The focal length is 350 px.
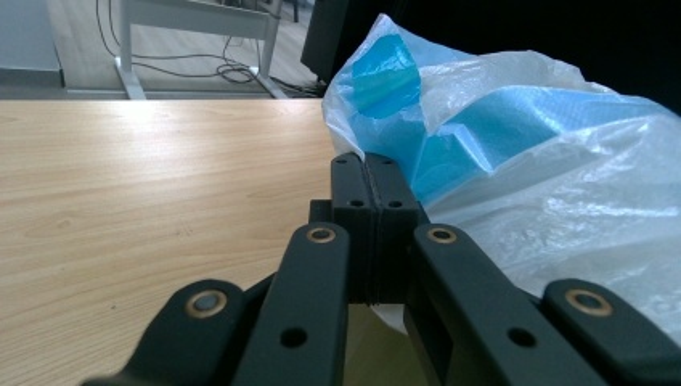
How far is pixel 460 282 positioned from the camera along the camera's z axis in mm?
62

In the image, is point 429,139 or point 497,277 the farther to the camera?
point 429,139

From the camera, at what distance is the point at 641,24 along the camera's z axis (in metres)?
0.934

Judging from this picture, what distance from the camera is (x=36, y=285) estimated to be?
0.760ft

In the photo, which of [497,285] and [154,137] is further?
[154,137]

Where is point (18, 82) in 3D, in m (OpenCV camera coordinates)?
(-1.241, -0.423, 1.339)

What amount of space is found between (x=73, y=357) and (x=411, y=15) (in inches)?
64.81

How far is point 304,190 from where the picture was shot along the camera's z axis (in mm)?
405

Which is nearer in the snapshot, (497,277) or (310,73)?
(497,277)

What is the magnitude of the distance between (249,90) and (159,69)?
47.0 centimetres

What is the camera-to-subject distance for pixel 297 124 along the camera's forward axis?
0.525 metres

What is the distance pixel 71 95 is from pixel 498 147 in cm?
176.2

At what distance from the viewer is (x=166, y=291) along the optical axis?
257 mm

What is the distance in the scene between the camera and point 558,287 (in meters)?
0.060

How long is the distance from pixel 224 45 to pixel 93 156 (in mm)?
2301

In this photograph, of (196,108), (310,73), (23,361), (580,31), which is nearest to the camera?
(23,361)

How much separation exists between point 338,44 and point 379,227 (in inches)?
73.65

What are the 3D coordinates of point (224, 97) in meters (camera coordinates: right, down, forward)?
(-0.600, -0.496, 1.814)

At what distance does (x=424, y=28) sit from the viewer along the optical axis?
5.127 ft

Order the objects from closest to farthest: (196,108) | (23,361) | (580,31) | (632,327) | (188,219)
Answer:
(632,327), (23,361), (188,219), (196,108), (580,31)

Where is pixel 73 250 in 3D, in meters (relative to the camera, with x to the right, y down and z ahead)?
(-0.200, 0.044, 0.259)

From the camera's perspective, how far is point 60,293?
232 mm

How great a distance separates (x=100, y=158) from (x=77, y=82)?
4.990 ft
